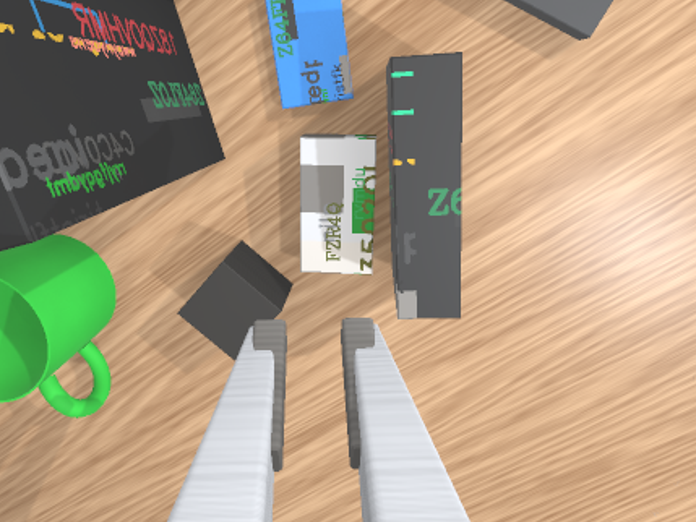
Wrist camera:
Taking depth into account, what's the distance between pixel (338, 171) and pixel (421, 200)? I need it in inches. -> 2.6
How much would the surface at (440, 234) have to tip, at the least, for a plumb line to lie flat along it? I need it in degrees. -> 90
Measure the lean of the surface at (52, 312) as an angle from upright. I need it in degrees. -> 0
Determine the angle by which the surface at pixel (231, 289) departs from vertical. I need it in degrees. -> 90
